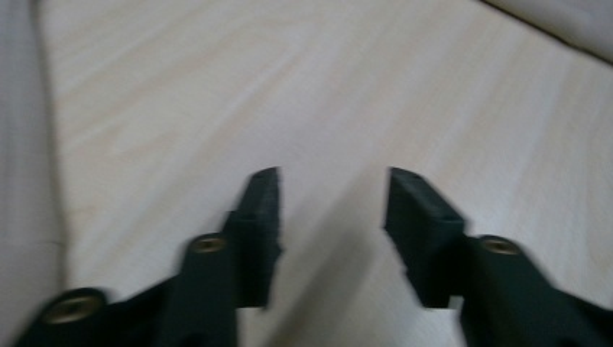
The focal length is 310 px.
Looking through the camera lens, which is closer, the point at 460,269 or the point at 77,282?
the point at 460,269

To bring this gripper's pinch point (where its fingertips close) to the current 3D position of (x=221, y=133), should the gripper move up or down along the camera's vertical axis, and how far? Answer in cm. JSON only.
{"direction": "up", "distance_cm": 2.5}

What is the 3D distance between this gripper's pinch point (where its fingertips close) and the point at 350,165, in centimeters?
2.7

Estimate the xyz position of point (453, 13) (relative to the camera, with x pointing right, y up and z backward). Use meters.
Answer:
(0.086, 0.094, -0.183)

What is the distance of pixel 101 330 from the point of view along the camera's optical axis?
0.053 meters

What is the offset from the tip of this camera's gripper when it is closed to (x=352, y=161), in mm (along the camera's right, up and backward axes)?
(10, 13, -24)

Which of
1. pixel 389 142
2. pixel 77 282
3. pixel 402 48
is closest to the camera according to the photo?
pixel 77 282

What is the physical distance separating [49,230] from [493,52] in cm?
22.4

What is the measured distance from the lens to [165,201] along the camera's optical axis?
125 millimetres

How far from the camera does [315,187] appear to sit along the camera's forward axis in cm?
13.1

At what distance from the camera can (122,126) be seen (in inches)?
5.45

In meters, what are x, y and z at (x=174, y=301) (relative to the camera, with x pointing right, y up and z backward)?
(-0.023, -0.022, -0.053)

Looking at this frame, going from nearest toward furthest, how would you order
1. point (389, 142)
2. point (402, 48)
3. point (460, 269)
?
point (460, 269) → point (389, 142) → point (402, 48)

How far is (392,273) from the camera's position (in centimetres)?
11.8

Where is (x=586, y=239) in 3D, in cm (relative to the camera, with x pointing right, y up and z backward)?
(11.4, -2.7, -12.7)

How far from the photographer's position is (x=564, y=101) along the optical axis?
15.8cm

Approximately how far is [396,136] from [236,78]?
3.22 inches

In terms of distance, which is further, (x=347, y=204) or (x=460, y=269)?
(x=347, y=204)

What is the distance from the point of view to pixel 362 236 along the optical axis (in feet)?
0.405

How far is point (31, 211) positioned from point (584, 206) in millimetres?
226

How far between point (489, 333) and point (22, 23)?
234mm

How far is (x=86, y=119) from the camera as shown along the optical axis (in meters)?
0.139

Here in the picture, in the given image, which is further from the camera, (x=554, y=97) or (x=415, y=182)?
(x=554, y=97)

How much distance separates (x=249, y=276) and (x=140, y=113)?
105 mm

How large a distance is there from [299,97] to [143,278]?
100 mm

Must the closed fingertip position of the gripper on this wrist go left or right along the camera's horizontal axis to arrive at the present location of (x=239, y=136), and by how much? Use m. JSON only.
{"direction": "left", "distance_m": 0.039}

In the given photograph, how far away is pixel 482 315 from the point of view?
62mm
